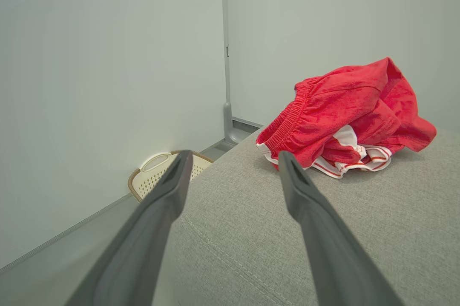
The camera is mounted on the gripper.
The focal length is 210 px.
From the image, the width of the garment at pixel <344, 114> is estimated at 143 millimeters.
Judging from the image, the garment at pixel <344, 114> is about 249 millimeters long.
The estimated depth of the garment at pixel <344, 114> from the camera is 268 millimeters.
